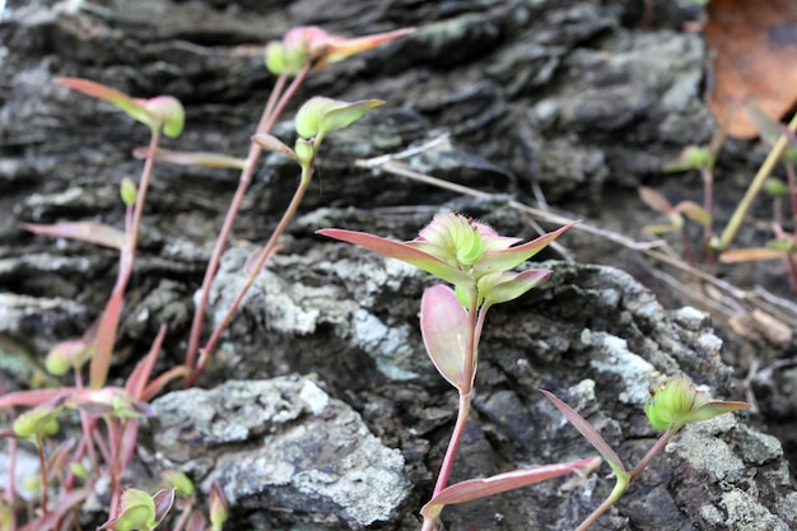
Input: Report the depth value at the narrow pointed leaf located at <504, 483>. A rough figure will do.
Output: About 6 inches
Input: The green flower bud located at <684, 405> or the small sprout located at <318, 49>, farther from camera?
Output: The small sprout
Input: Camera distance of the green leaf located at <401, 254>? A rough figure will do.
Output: About 5 inches
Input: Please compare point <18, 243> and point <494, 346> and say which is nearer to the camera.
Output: Point <494, 346>
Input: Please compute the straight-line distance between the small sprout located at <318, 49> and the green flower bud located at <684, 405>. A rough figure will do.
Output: About 4 inches
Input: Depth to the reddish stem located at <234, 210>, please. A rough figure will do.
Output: About 8 inches
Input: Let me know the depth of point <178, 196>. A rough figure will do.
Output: About 9 inches
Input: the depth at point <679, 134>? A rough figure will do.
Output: About 10 inches
